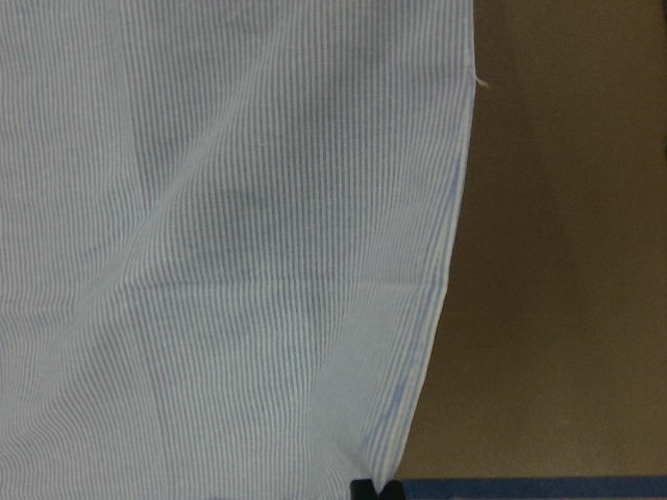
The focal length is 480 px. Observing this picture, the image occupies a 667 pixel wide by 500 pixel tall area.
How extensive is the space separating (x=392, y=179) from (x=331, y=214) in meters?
0.03

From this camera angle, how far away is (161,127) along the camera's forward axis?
0.21m

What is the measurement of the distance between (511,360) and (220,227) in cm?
13.7

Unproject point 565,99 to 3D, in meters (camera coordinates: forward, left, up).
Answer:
(0.191, -0.091, 0.059)

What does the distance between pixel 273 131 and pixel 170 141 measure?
49 mm

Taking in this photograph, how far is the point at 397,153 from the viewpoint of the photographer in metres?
0.20

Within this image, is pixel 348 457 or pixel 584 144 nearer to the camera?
pixel 348 457

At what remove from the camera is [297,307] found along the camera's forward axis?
0.21 metres

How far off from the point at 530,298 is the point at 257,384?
124 mm

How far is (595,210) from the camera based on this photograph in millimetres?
194

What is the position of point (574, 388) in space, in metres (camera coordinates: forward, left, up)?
(0.202, -0.101, -0.059)

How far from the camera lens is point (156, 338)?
21.9 centimetres

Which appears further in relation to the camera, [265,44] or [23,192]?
[23,192]

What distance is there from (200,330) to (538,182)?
15.9cm

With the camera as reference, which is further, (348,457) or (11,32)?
(11,32)

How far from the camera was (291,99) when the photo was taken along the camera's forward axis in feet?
0.66

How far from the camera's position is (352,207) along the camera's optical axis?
0.678 feet

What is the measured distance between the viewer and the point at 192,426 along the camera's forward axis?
8.89 inches

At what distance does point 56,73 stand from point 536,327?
9.44 inches

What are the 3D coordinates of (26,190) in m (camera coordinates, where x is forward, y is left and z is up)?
(0.226, 0.145, 0.028)

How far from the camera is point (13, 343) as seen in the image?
234 millimetres

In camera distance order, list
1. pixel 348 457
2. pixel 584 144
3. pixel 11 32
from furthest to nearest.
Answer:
pixel 11 32, pixel 584 144, pixel 348 457

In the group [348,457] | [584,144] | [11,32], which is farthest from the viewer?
[11,32]
